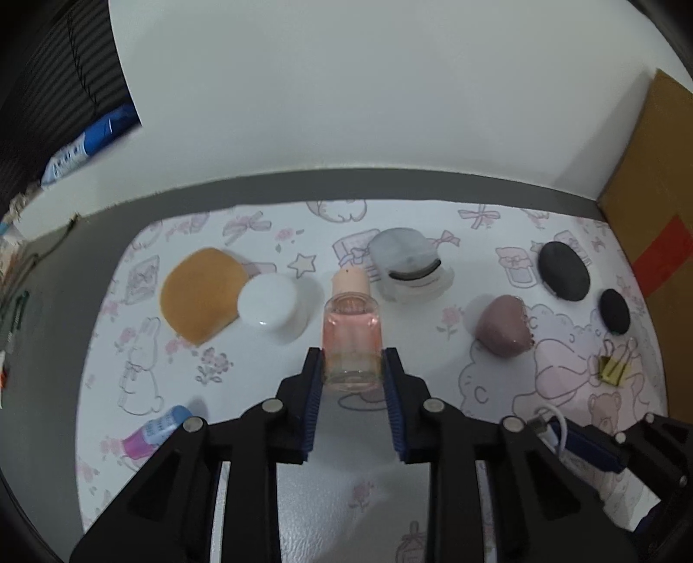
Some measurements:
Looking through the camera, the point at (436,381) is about 130 mm away.
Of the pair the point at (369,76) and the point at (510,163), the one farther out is the point at (510,163).
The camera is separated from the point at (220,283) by 148 mm.
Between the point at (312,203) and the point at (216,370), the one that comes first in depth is the point at (216,370).
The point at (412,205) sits 201 mm from the camera.
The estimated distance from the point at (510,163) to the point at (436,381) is 227 mm.
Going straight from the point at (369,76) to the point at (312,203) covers 115 mm.
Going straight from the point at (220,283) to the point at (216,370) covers 52 mm.
